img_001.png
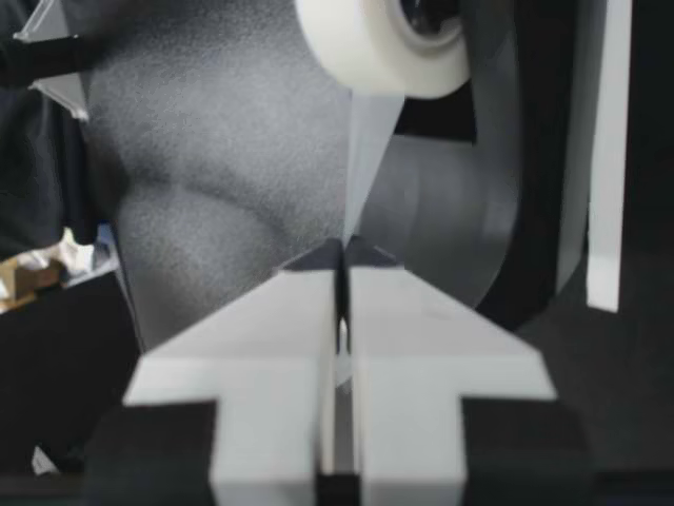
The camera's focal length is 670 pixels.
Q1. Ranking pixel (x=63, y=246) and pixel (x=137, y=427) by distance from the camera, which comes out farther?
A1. Looks like pixel (x=63, y=246).

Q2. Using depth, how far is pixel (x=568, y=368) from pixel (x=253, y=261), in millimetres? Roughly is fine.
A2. Close to 159 mm.

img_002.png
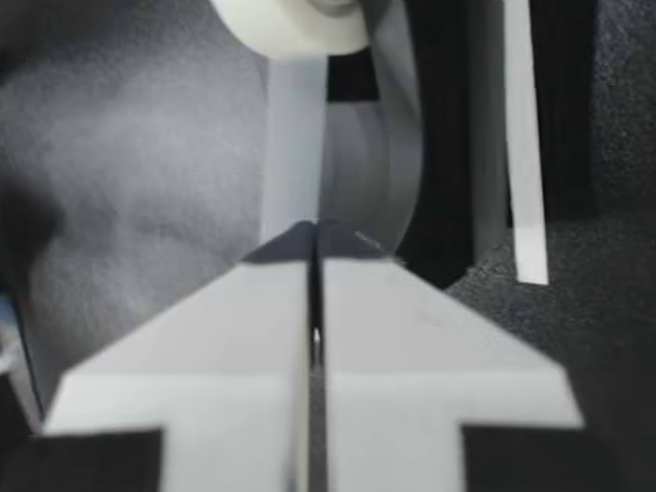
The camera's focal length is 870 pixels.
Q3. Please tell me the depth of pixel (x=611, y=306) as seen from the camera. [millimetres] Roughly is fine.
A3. Pixel (x=611, y=306) sits about 218 mm away.

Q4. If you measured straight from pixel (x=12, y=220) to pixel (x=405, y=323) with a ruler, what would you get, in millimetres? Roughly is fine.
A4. Close to 389 mm.

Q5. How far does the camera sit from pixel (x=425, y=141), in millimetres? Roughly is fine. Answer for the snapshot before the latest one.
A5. 165 mm from the camera.

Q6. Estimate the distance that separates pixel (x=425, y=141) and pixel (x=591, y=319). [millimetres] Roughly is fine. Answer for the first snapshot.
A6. About 76 mm apart.

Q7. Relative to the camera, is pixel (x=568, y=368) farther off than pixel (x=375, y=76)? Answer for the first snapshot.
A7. Yep.

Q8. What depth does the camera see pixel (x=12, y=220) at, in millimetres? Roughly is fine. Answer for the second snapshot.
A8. The camera is 430 mm from pixel (x=12, y=220).

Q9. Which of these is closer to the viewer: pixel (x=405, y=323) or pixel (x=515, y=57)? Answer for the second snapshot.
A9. That would be pixel (x=405, y=323).

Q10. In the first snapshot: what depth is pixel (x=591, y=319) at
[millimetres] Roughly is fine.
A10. Maybe 194 mm.

